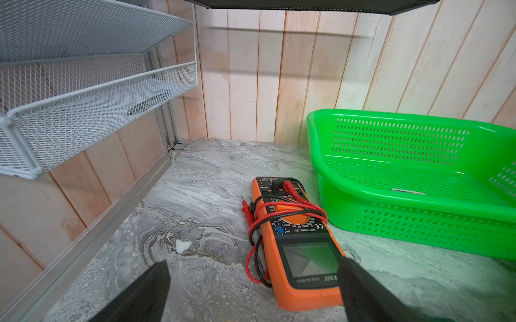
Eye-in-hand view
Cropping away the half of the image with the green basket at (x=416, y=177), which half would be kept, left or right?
Left.
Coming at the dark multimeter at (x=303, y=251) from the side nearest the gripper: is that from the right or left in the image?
Left.
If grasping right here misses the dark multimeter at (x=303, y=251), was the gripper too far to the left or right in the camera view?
Left.
